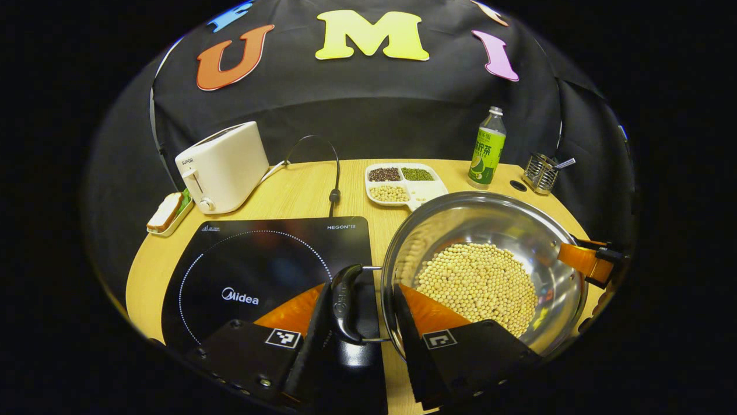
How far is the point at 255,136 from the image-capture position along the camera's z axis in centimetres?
36.6

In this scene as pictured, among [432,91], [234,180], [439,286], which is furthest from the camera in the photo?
[432,91]

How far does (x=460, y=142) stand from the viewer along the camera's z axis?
1.705 ft

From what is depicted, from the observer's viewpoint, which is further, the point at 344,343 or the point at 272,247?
the point at 272,247

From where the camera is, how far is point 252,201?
340mm

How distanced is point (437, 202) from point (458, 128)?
45.1cm

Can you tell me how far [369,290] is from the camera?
0.512ft

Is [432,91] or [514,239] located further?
[432,91]

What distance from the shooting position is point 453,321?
0.254ft

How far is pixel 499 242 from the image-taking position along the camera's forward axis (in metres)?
0.214

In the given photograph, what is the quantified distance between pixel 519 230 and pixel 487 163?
17.8cm

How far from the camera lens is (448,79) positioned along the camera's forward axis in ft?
1.255

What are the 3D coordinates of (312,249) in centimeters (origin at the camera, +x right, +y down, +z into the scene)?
(-6.2, 5.2, 19.3)

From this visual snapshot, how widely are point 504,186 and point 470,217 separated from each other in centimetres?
25.8

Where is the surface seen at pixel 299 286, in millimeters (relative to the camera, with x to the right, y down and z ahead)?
(-64, 83, 150)

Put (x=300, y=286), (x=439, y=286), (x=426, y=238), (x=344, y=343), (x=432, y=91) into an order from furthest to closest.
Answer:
(x=432, y=91) → (x=426, y=238) → (x=439, y=286) → (x=300, y=286) → (x=344, y=343)

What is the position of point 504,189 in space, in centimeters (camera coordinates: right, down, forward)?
(32.1, -5.0, 35.3)

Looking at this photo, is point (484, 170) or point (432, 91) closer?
point (484, 170)

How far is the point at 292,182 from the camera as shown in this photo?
1.302 ft

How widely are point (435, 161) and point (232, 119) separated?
65.0 centimetres

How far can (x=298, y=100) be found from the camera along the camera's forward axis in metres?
0.435

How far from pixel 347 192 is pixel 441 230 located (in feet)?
0.674

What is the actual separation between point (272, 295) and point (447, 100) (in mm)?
631
